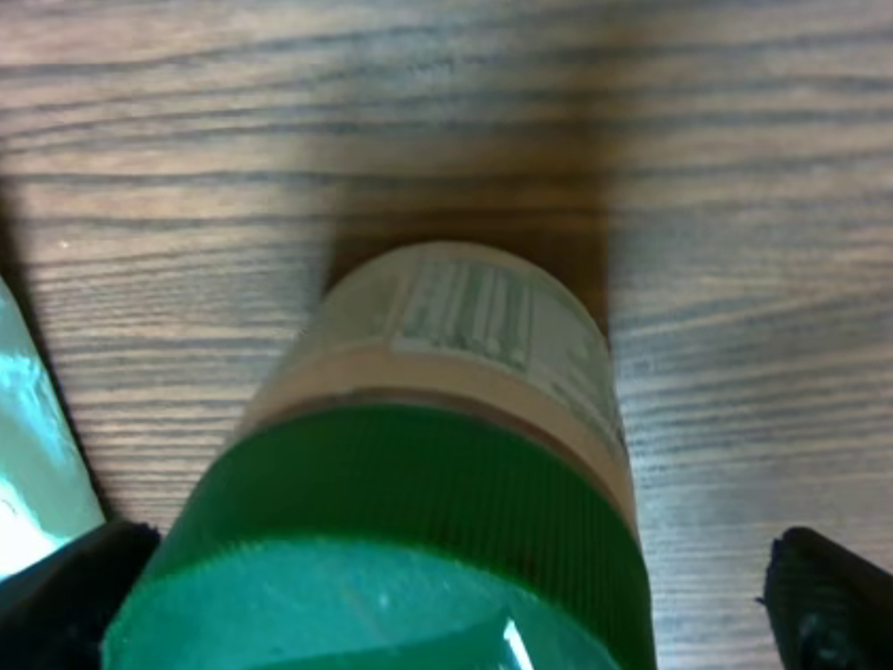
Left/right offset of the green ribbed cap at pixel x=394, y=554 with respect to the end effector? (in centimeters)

That's 0.6 centimetres left.

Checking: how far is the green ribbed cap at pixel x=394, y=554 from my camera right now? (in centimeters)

Looks like 6.5 centimetres.

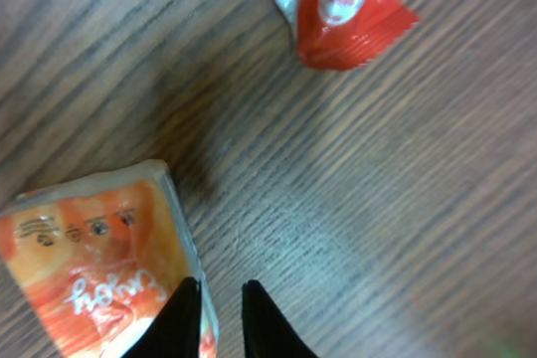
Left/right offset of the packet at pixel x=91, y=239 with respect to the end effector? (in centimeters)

That's 4.6 centimetres left.

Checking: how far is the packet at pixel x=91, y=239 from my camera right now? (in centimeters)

Looks like 11.1 centimetres.

